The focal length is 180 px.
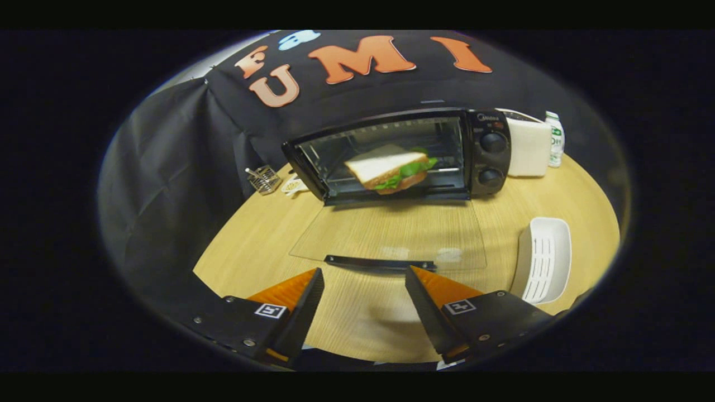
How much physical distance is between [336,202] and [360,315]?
0.852 feet

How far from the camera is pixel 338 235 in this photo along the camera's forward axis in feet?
1.182

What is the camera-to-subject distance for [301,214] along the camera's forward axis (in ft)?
1.513

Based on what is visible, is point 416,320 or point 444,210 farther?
point 444,210

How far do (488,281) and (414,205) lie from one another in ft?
0.674

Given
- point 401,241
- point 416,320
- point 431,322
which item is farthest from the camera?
point 401,241

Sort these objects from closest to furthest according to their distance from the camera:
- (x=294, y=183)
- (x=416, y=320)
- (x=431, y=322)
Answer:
(x=431, y=322) < (x=416, y=320) < (x=294, y=183)

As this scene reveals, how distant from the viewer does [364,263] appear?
26.8 centimetres

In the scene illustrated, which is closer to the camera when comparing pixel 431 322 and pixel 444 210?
pixel 431 322

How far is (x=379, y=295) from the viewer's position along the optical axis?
0.779 ft

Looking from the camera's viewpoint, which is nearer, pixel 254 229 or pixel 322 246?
pixel 322 246

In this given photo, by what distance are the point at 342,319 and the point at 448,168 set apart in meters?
0.329

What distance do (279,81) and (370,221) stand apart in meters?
0.855

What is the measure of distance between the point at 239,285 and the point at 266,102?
0.946 m

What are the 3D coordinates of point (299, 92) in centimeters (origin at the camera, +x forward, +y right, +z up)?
(63.5, -28.6, 60.4)

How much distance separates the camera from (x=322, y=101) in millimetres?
661

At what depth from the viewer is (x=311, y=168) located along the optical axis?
346 millimetres

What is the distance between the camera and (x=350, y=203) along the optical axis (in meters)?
0.373

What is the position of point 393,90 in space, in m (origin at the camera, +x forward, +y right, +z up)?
(0.549, 0.119, 0.510)

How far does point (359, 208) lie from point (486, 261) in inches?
10.71

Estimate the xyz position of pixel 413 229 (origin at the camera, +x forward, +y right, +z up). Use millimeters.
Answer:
(302, 88, -41)

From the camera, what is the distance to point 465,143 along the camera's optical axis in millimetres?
211

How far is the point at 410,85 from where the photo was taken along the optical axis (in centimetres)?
51.0
